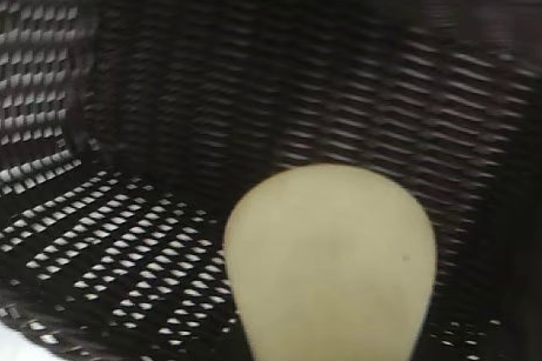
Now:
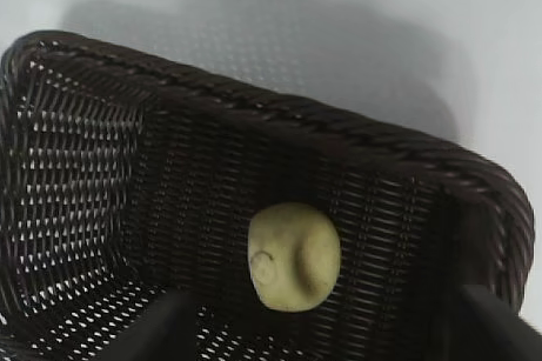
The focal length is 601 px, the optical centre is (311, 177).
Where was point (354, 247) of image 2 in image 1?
[411, 148]
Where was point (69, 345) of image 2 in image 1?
[22, 255]
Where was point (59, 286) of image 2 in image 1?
[3, 174]
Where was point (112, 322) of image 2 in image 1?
[79, 226]
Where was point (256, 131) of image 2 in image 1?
out of view
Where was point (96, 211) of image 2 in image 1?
[50, 75]
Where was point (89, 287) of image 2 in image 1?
[46, 177]
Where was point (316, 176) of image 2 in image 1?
[365, 45]
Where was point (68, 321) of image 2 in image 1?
[19, 222]
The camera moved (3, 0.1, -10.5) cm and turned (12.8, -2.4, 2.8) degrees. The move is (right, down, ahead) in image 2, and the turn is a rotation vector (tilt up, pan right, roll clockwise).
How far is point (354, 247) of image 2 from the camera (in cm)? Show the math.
In image 1: (411, 148)
Lens distortion: small
Without the rotation = (411, 148) rotated by (-12.8, 2.4, -2.8) degrees = (440, 278)
Shift in x = 440 - 354 = 86 px
Pixels from centre = 440 - 311 = 129 px
Depth = (focal length * move right - pixels from centre * move ahead) / shift = (601 * 3 - 129 * (-10.5)) / 86 = (1803 - (-1354.5)) / 86 = 3157.5 / 86 = 36.7 cm
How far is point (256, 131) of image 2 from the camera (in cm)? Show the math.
In image 1: out of view, so can't triangulate
Estimated depth ~ 38.4 cm
